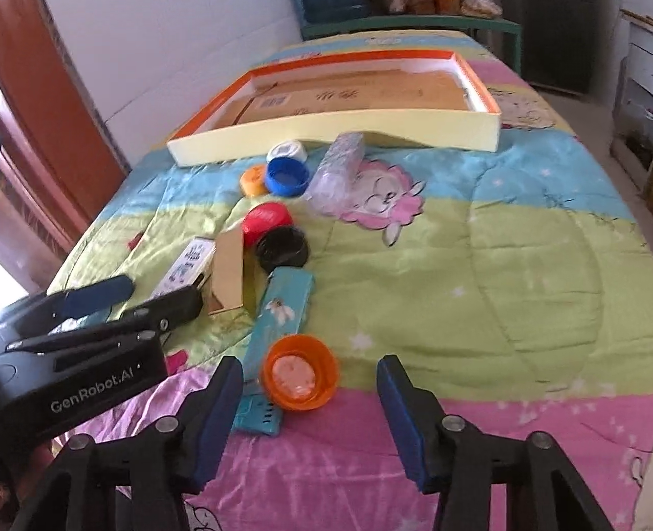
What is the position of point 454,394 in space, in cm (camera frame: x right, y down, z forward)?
(5.3, 5.1, 11.2)

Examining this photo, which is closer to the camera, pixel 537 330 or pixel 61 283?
pixel 537 330

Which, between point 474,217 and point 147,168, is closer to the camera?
point 474,217

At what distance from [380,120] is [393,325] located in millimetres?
158

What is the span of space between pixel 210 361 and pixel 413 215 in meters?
0.14

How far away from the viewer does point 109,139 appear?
291 millimetres

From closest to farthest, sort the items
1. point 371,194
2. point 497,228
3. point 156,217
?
point 497,228, point 371,194, point 156,217

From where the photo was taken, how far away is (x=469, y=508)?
4.5 centimetres

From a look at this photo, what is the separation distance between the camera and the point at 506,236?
158 mm

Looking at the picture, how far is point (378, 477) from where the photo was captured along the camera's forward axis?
97mm

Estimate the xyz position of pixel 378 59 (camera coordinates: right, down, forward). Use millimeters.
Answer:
(74, -281, 358)

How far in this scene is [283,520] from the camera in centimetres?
9.0

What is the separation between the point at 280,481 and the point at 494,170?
0.754 feet

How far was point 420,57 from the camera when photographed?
342mm

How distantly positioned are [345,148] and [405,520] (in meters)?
0.21

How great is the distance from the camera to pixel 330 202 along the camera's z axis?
0.607 feet

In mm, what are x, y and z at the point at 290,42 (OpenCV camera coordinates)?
(-106, -724, 824)

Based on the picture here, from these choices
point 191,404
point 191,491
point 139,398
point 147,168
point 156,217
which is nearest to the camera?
point 191,491

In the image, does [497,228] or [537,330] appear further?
[497,228]

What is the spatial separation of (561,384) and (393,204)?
0.457 ft

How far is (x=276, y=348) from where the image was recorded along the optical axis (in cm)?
11.7

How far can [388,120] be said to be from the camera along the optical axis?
216 millimetres

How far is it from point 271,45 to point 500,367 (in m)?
0.90
